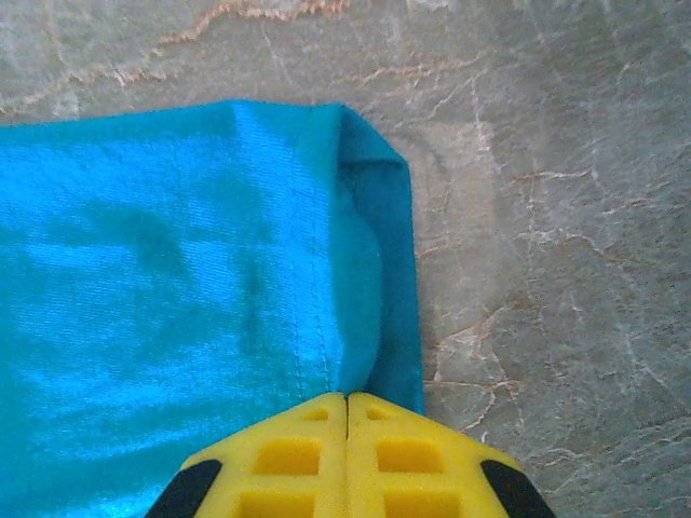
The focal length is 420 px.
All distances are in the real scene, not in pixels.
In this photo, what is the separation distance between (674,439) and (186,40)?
149mm

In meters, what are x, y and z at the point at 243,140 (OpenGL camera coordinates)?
(-0.022, 0.024, -0.088)

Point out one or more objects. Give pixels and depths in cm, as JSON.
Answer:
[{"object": "shirt", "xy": [367, 271], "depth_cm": 9.1}]

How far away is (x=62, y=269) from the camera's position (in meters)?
0.09

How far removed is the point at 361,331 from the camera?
0.09 meters

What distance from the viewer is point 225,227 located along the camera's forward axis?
9.1 centimetres

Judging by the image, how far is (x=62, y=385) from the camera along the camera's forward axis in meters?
0.09

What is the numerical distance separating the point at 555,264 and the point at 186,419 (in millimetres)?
93

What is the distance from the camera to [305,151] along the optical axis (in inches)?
3.40

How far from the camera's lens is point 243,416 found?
0.10m

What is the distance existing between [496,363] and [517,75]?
0.07m

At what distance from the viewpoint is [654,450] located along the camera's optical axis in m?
0.11

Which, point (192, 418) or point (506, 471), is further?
point (192, 418)

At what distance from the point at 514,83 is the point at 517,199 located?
25mm

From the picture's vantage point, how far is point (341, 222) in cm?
8.9

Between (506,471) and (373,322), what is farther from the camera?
(373,322)

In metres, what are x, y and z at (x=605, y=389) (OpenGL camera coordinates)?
(0.063, -0.033, -0.103)
